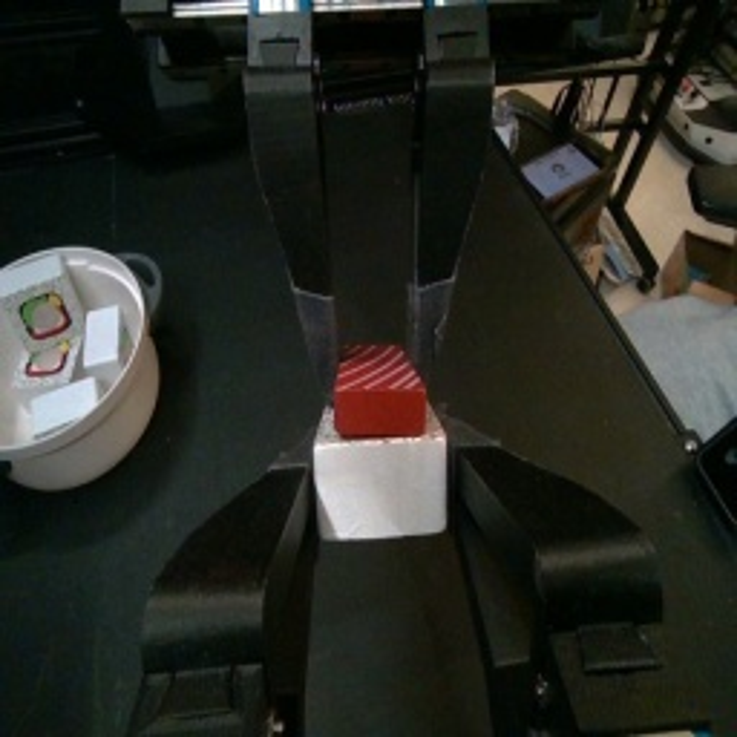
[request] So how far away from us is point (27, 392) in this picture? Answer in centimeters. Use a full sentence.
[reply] Seen from the camera, point (27, 392) lies at a depth of 29.8 cm.
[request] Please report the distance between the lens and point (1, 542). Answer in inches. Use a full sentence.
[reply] Point (1, 542) sits 10.8 in from the camera.
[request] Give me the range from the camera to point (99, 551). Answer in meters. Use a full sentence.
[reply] From the lens, point (99, 551) is about 0.276 m away.
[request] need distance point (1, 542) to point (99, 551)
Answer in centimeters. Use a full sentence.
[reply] The real-world distance between point (1, 542) and point (99, 551) is approximately 6.0 cm.
